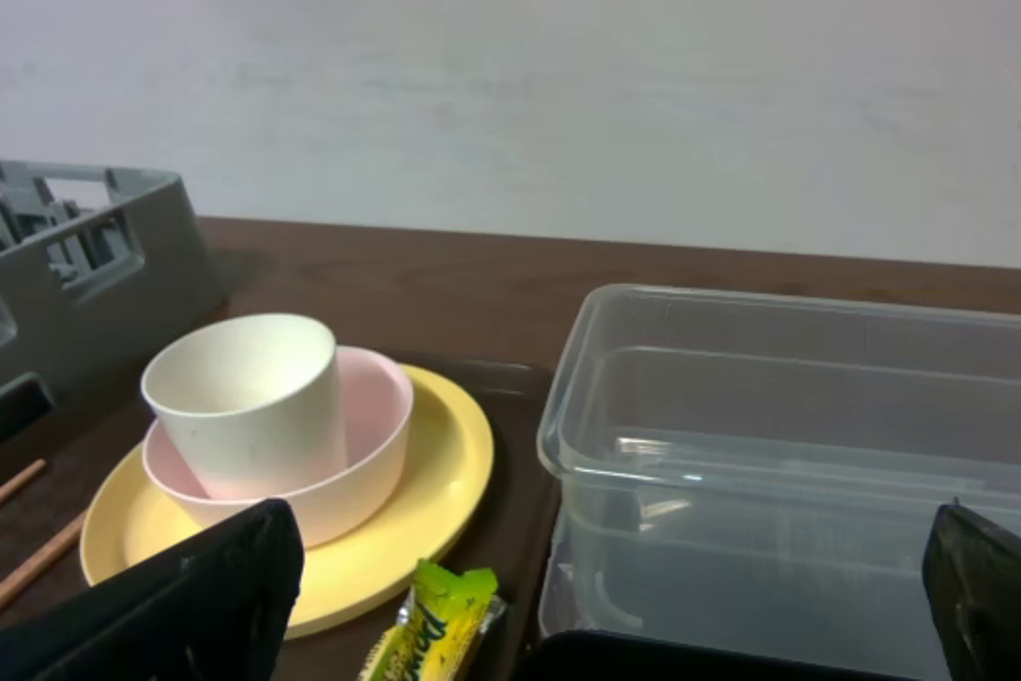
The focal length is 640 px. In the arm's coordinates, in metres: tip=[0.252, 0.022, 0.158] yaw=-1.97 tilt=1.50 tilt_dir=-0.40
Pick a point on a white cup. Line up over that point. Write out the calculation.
White cup: at (239, 386)
Where the gripper would land: below the picture
Error right in the picture ≈ -0.170 m
Error up in the picture ≈ 0.175 m
Picture right, in the arm's axes = (cos(yaw), sin(yaw)) = (cos(-1.97), sin(-1.97)) = (-0.389, -0.921)
Picture up, in the arm's axes = (-sin(yaw), cos(yaw)) = (0.921, -0.389)
Move = error right × picture right + error up × picture up = -0.170 × (-0.389, -0.921) + 0.175 × (0.921, -0.389) = (0.227, 0.088) m
Target = tip + move = (0.252, 0.022) + (0.227, 0.088) = (0.479, 0.110) m
Length of the move = √(0.227² + 0.088²) = 0.243 m
Already lined up (within 0.02 m)? 0.243 ≥ 0.02, so no
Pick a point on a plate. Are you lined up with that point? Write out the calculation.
Plate: at (360, 566)
Where the gripper would land: below the picture
Error right in the picture ≈ -0.113 m
Error up in the picture ≈ 0.130 m
Picture right, in the arm's axes = (cos(yaw), sin(yaw)) = (cos(-1.97), sin(-1.97)) = (-0.389, -0.921)
Picture up, in the arm's axes = (-sin(yaw), cos(yaw)) = (0.921, -0.389)
Move = error right × picture right + error up × picture up = -0.113 × (-0.389, -0.921) + 0.130 × (0.921, -0.389) = (0.164, 0.054) m
Target = tip + move = (0.252, 0.022) + (0.164, 0.054) = (0.416, 0.076) m
Length of the move = √(0.164² + 0.054²) = 0.173 m
Lined up (within 0.02 m)? 0.173 ≥ 0.02, so no
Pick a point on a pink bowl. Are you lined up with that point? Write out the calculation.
Pink bowl: at (333, 503)
Where the gripper would land: below the picture
Error right in the picture ≈ -0.124 m
Error up in the picture ≈ 0.141 m
Picture right, in the arm's axes = (cos(yaw), sin(yaw)) = (cos(-1.97), sin(-1.97)) = (-0.389, -0.921)
Picture up, in the arm's axes = (-sin(yaw), cos(yaw)) = (0.921, -0.389)
Move = error right × picture right + error up × picture up = -0.124 × (-0.389, -0.921) + 0.141 × (0.921, -0.389) = (0.178, 0.059) m
Target = tip + move = (0.252, 0.022) + (0.178, 0.059) = (0.430, 0.081) m
Length of the move = √(0.178² + 0.059²) = 0.188 m
Lined up (within 0.02 m)? 0.188 ≥ 0.02, so no
